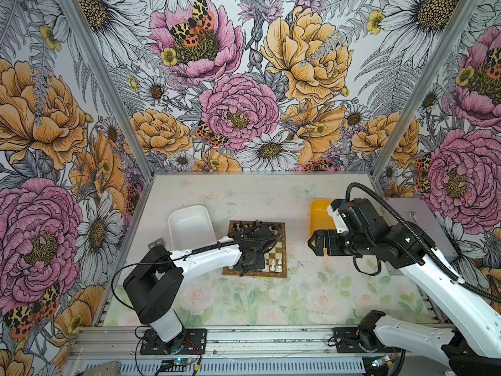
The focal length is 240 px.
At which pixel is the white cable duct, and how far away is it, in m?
(339, 368), 0.713 m
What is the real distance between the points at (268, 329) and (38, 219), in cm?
74.2
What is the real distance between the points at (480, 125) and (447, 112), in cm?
14.6
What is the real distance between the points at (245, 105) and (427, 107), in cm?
71.9
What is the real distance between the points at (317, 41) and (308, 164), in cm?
58.1
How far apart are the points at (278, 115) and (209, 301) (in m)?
0.80
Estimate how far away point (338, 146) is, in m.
1.17
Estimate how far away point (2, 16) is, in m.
0.54
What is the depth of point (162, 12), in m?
0.77
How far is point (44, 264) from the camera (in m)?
0.65
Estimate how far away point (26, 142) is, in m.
0.60
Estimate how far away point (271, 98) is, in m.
0.98
